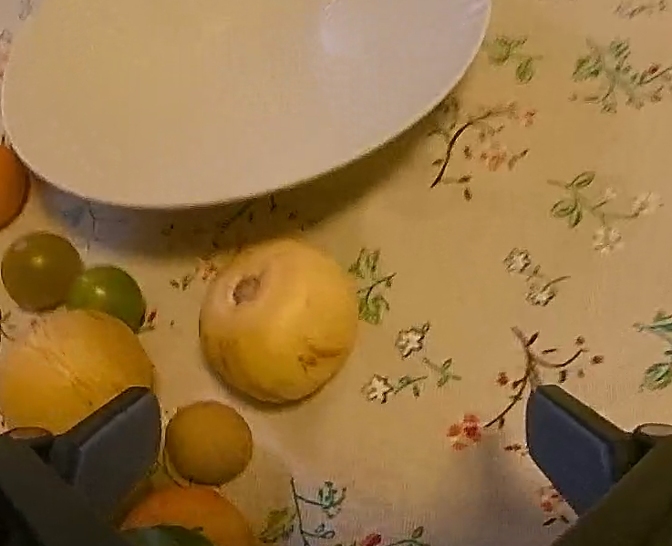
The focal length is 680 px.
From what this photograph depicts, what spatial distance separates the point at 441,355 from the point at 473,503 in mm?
47

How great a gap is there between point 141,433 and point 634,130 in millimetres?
204

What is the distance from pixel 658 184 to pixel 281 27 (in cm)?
18.3

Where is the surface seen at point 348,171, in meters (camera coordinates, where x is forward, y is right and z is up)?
(0.253, 0.005, 0.038)

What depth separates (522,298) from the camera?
0.211 m

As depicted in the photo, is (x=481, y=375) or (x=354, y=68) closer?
(x=481, y=375)

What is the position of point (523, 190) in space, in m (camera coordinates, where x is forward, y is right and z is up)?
(0.232, 0.066, 0.029)

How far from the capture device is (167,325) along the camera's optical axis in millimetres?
236

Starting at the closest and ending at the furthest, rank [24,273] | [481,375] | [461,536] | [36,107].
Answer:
[461,536] < [481,375] < [24,273] < [36,107]

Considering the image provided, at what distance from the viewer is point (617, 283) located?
0.206m

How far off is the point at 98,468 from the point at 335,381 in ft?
0.343

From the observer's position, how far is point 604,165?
0.756 ft

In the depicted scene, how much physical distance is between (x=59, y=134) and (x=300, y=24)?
121 millimetres

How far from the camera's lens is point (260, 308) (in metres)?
0.191

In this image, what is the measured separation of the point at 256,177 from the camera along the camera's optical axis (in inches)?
8.55

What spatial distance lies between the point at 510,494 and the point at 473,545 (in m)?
0.018

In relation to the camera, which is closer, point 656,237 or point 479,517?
point 479,517

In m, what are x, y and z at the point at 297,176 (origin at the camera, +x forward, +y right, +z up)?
(0.209, -0.012, 0.030)

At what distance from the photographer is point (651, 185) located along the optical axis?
0.729ft

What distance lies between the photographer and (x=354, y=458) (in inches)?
7.60

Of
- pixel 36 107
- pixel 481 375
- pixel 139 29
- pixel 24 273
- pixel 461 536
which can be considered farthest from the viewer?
pixel 139 29

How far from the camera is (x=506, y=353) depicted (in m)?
0.200

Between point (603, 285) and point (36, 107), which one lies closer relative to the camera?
point (603, 285)
